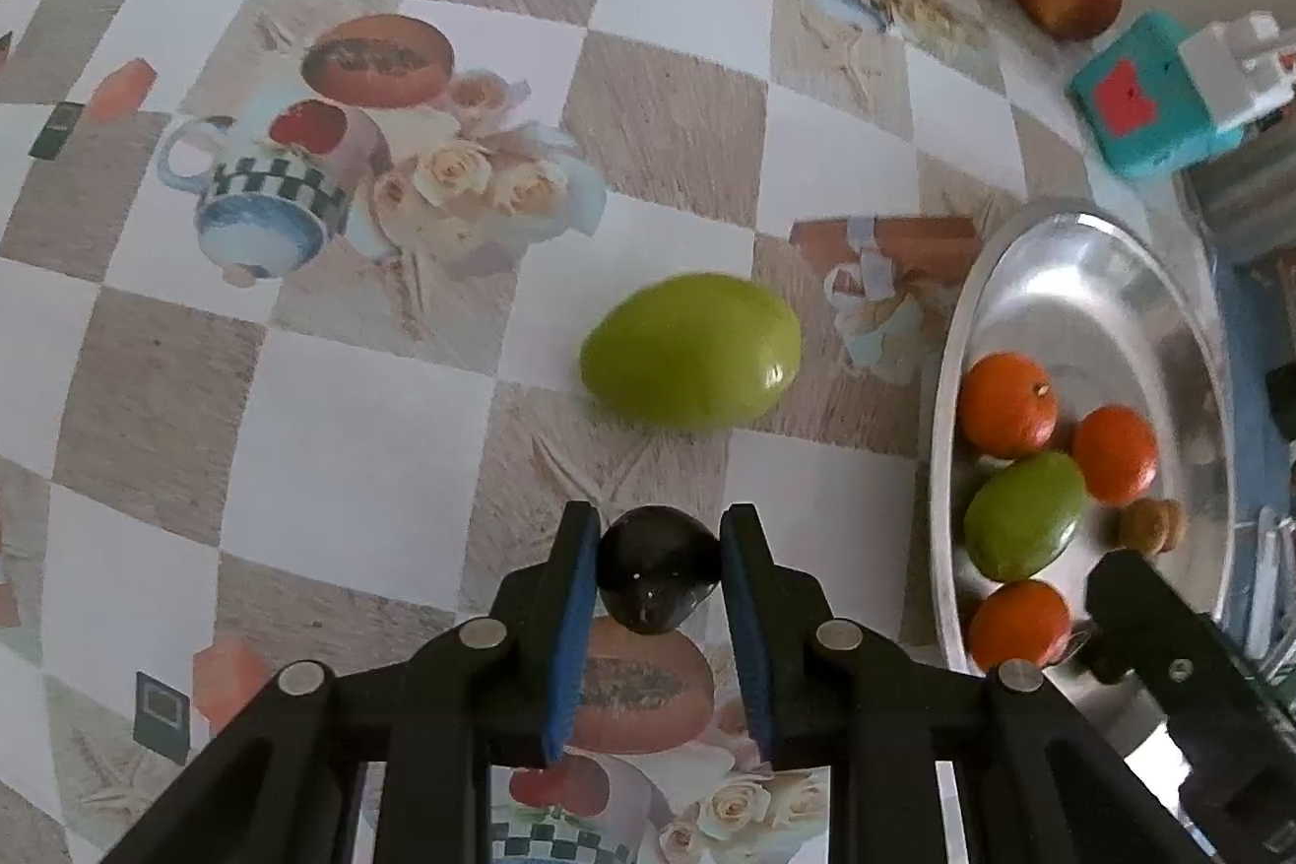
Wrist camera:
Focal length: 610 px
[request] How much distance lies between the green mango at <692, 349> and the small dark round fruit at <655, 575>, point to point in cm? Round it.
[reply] 5
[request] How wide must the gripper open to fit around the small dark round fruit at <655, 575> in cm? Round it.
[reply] 3
